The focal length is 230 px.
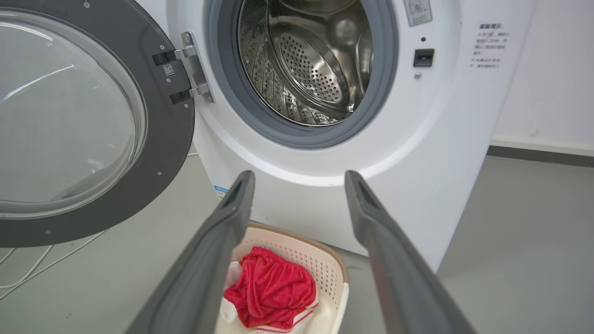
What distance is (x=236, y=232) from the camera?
8.7cm

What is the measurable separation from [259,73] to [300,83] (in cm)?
15.5

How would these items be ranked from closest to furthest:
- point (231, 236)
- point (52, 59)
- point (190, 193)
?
1. point (231, 236)
2. point (52, 59)
3. point (190, 193)

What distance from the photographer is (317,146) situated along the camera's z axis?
1.491 ft

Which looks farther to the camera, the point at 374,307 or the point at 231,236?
the point at 374,307

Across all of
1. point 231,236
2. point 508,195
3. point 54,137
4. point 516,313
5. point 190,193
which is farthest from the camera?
point 190,193

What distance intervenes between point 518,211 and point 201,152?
92.0 centimetres

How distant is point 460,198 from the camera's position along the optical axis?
36.5 cm

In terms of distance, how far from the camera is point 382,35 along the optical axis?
29.9 cm

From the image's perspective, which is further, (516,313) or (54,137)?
(516,313)

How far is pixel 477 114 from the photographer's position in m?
0.29

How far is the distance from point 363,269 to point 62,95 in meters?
0.69

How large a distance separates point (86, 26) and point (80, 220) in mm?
341

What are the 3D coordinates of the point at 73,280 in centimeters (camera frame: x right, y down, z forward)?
(-67.8, 35.5, 67.0)

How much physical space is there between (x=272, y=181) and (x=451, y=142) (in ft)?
1.20

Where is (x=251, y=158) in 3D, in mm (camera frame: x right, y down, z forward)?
(-103, -15, 552)

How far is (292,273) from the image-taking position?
501mm

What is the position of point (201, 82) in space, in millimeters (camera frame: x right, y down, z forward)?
(-199, -176, 487)

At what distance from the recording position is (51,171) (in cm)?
36.9

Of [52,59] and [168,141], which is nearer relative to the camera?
[52,59]

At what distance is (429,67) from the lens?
296 mm

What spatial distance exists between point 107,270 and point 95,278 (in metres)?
0.04

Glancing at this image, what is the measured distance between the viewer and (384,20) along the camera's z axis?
292 mm
